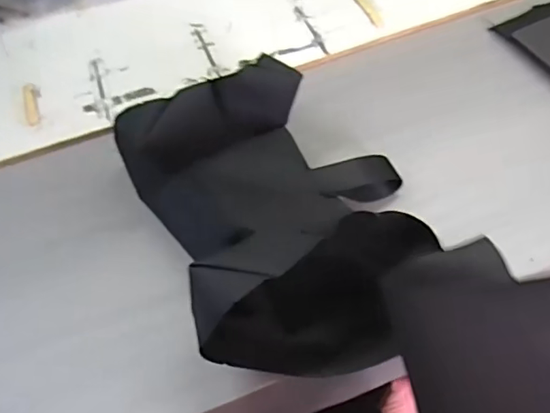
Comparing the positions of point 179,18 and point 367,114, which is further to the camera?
point 179,18

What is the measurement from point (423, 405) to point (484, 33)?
448mm

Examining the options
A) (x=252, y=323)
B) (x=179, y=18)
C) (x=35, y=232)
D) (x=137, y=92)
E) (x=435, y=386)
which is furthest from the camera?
(x=179, y=18)

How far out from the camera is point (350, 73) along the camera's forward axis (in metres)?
0.544

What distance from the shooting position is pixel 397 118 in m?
0.519

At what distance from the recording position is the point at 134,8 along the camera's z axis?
0.627 meters

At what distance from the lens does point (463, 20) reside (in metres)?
0.581

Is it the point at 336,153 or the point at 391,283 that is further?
the point at 336,153

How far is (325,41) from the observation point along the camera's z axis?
57.3 cm

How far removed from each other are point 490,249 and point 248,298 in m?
0.148

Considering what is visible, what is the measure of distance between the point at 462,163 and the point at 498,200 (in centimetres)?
4.9

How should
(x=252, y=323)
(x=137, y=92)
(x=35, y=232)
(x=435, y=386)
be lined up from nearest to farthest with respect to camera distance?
(x=435, y=386) → (x=252, y=323) → (x=35, y=232) → (x=137, y=92)

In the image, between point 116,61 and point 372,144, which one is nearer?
point 372,144

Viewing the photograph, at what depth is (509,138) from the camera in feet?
1.601

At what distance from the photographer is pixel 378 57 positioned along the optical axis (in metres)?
0.558

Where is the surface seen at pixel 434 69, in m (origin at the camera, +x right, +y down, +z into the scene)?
(0.162, -0.139, 0.548)

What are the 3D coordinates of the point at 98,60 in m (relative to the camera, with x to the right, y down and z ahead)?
(-0.184, -0.152, 0.577)

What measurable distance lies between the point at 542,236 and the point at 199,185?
27.1 centimetres

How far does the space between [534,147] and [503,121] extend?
0.040m

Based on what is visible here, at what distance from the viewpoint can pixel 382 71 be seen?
1.798 ft

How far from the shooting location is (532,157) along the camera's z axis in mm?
470

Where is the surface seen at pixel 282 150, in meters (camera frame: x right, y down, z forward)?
(0.006, -0.043, 0.424)
